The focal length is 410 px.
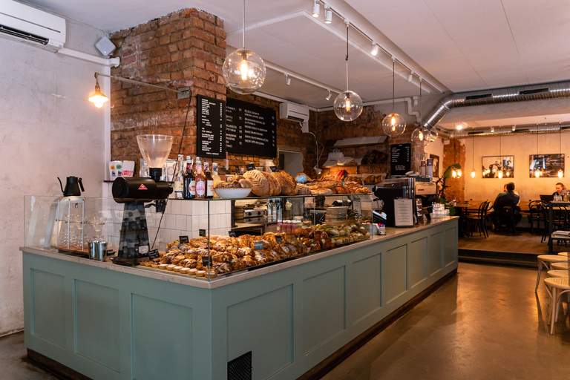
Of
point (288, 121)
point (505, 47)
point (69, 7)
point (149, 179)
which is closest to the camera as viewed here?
point (149, 179)

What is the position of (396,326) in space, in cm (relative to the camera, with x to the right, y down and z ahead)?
(113, 138, 414)

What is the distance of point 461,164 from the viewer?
13008 millimetres

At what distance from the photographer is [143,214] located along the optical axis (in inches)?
103

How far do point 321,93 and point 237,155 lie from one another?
6.67 feet

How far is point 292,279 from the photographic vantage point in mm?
2758

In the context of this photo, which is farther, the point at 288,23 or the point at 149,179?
the point at 288,23

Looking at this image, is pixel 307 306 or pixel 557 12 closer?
pixel 307 306

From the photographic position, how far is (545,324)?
418 cm

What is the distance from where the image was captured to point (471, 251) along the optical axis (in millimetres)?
7762

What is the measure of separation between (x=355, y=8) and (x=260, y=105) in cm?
356

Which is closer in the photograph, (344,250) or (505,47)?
(344,250)

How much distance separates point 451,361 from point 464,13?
3387 mm

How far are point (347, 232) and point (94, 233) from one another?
6.69 feet

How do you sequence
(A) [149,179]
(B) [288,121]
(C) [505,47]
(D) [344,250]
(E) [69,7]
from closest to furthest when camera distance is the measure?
(A) [149,179]
(D) [344,250]
(E) [69,7]
(C) [505,47]
(B) [288,121]

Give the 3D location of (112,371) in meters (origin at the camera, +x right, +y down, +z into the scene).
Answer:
(-1.11, 1.16, 2.62)

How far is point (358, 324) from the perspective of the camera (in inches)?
141

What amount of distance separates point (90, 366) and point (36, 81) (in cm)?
287

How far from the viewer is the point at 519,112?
310 inches

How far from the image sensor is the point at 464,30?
4676 millimetres

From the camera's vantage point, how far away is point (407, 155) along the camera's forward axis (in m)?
8.05

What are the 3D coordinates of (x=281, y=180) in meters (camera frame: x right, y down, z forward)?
(-0.02, -0.07, 2.97)

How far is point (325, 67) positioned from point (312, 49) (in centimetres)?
83
